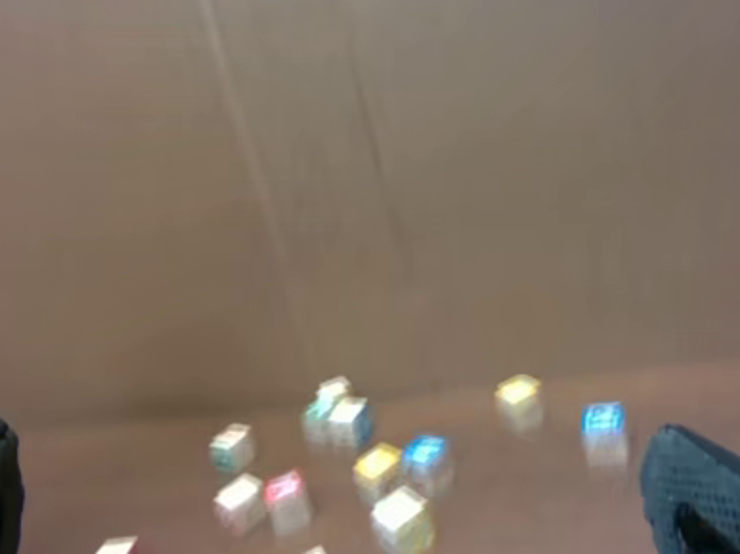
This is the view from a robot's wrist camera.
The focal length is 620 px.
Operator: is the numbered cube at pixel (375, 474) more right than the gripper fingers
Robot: Yes
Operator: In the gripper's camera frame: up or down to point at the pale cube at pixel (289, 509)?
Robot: Down
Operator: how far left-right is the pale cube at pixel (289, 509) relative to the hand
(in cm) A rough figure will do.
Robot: Left: 5 centimetres
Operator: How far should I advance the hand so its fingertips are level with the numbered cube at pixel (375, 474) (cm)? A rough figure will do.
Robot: 29 centimetres
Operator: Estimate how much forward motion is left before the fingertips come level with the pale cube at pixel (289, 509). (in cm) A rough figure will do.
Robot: 29 centimetres
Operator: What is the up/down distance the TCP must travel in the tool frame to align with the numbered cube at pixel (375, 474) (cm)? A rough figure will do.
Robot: Down: 31 centimetres
